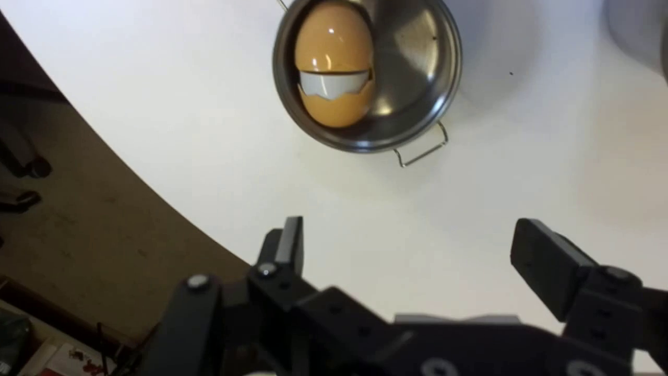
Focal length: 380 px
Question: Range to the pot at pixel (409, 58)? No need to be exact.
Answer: 231 millimetres

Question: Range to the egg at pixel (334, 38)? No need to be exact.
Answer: 198 millimetres

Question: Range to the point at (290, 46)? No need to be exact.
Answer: 210 millimetres

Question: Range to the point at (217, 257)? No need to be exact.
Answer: 1552 millimetres

